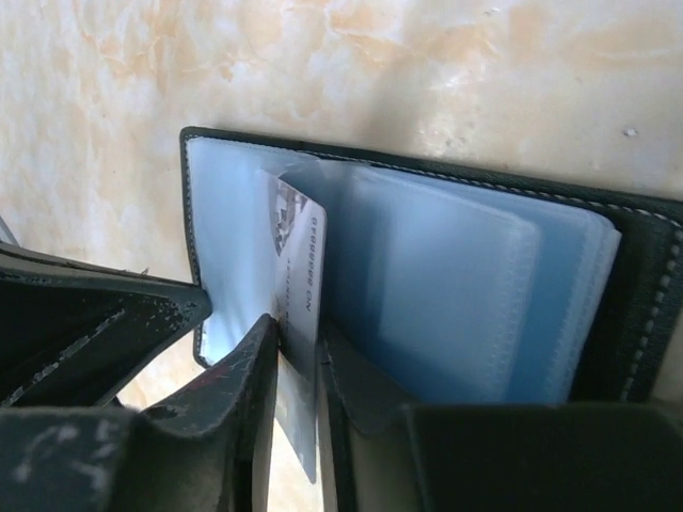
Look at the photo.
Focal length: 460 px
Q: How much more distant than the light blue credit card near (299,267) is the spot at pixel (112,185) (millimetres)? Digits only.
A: 102
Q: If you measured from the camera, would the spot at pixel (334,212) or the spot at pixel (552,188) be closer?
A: spot at pixel (552,188)
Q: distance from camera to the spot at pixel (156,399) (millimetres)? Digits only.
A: 246
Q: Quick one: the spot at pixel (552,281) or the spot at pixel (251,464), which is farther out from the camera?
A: spot at pixel (552,281)
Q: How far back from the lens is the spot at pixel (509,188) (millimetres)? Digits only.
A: 109
